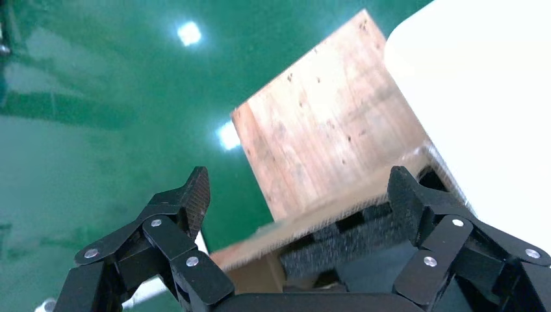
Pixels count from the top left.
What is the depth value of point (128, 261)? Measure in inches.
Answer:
3.8 in
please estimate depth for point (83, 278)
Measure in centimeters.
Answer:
8.3 cm
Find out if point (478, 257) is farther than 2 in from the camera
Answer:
yes
